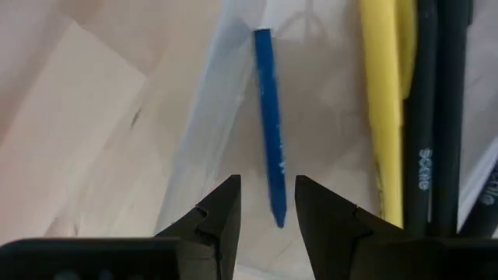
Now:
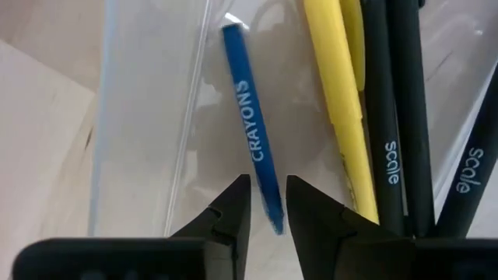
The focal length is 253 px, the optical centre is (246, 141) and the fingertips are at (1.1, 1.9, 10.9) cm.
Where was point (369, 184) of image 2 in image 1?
[398, 187]
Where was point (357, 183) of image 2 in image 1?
[388, 185]
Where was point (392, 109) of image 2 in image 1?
[431, 119]
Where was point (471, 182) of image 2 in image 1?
[495, 195]
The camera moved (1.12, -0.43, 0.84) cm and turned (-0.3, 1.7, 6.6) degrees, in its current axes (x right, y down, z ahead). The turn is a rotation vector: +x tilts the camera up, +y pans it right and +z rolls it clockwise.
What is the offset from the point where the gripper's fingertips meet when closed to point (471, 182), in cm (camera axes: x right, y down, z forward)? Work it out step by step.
Same point in image 1: (495, 195)
Lens distortion: small, but the shift is too small to rely on once the turn is undone
Depth ≈ 9.4 cm
Right of the camera = (x − centre x) × depth ÷ focal length = (471 − 246) × 9.4 ÷ 253 = 8.4 cm
Down from the camera = (y − centre y) × depth ÷ focal length = (182 − 141) × 9.4 ÷ 253 = 1.5 cm
Offset = (right, down, depth) − fingertips = (8.4, 1.5, 9.4) − (1.1, 1.9, 10.9) = (7.3, -0.4, -1.5) cm
Between the fingers? no
